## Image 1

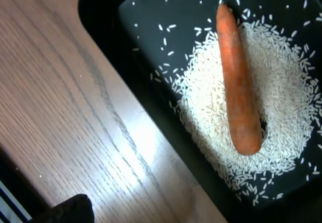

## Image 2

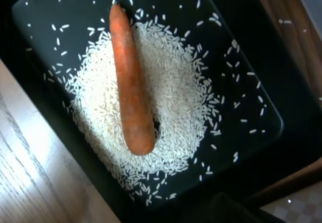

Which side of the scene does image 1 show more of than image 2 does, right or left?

left

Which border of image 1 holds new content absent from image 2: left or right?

left

